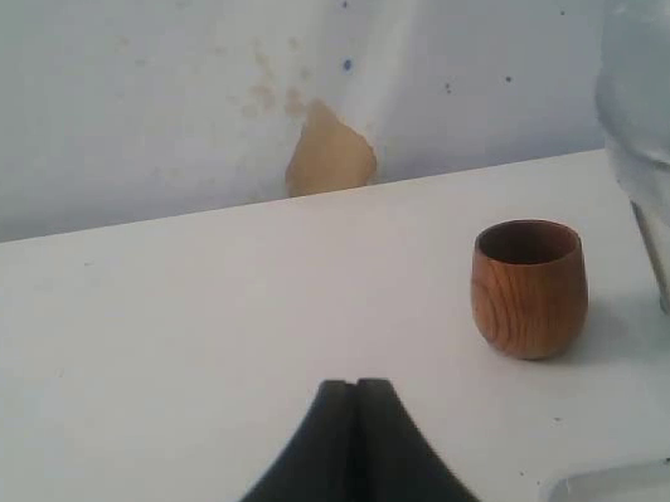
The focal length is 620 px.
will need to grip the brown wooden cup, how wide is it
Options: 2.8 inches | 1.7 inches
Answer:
2.8 inches
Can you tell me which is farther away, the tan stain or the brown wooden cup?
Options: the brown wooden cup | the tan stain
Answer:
the tan stain
